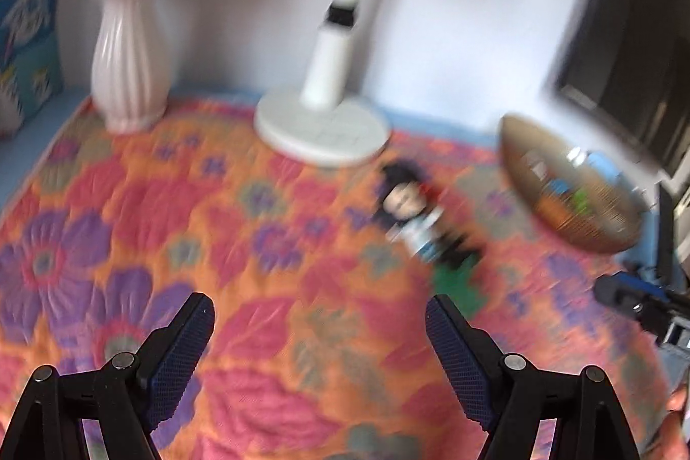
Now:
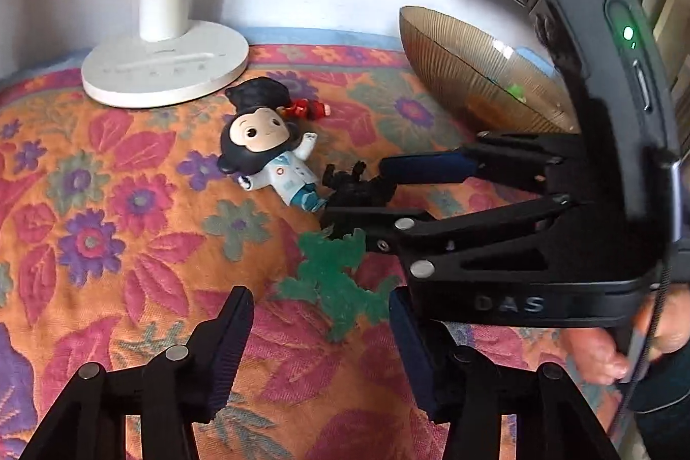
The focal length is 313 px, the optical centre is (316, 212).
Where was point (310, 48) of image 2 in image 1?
[431, 139]
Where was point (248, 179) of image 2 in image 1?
[394, 230]
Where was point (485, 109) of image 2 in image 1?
[551, 209]
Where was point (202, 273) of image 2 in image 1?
[355, 284]
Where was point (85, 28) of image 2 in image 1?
[248, 71]
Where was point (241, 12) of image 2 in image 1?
[376, 94]
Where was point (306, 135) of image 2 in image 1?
[434, 210]
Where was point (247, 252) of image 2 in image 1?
[386, 276]
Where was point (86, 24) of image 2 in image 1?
[249, 68]
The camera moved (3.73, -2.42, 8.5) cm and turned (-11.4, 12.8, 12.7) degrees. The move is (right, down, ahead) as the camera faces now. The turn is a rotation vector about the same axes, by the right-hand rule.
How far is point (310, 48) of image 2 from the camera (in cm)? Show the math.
In image 1: (431, 139)
Lens distortion: too large to triangulate
Depth by eye: about 29.9 cm
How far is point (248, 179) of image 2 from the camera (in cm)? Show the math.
In image 1: (394, 230)
Lens distortion: small
Corrected for the turn = (394, 230) rotated by (11.4, -12.8, -12.7) degrees = (318, 158)
Shift in x = 318 - 248 = 70 px
Pixels from centre = 318 - 316 = 2 px
Depth = (focal length * move right - pixels from centre * move ahead) / shift = (313 * 3.73 - 2 * 8.5) / 70 = (1167.49 - 17) / 70 = 1150.49 / 70 = 16.4 cm
